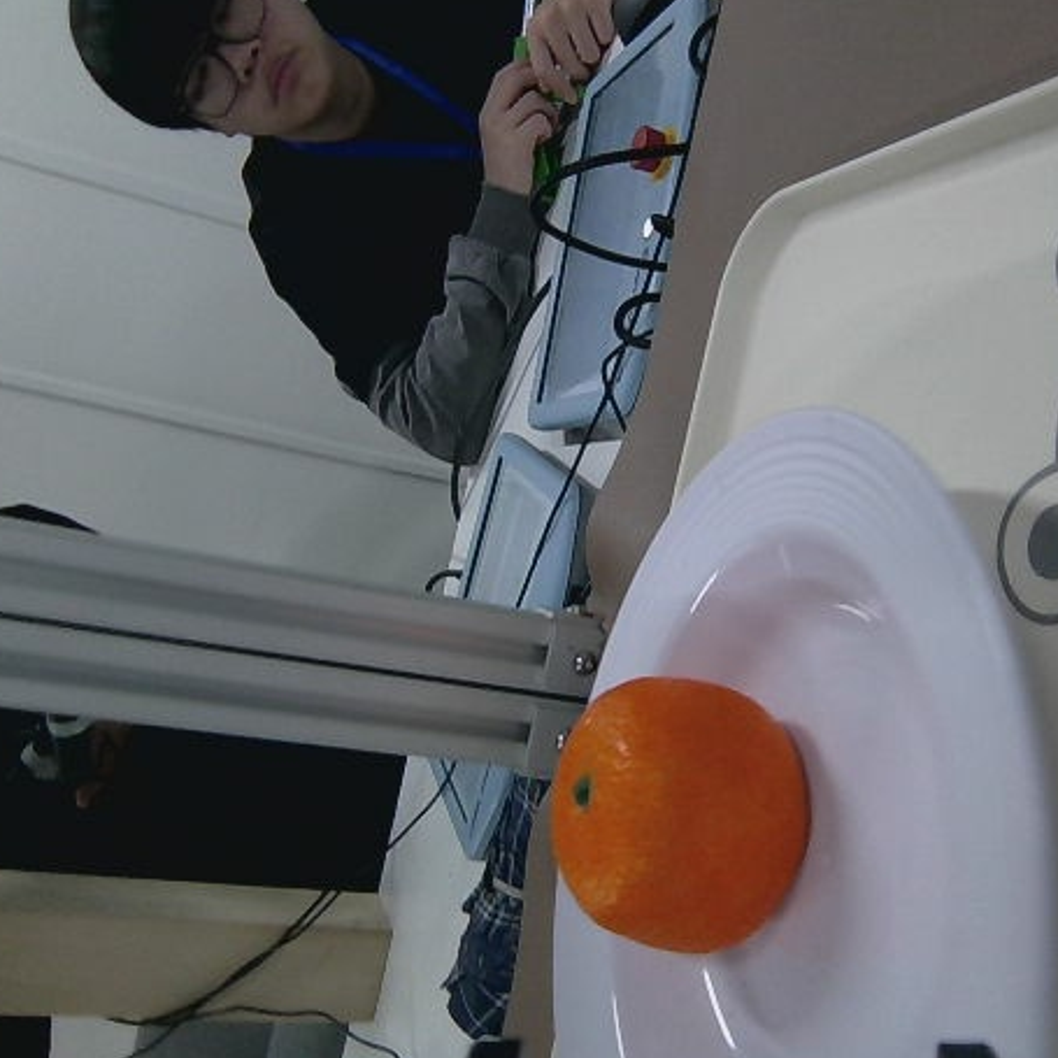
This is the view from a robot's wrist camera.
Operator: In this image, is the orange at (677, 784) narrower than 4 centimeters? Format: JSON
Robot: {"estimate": false}
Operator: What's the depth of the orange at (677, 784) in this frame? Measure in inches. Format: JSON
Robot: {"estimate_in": 10.1}
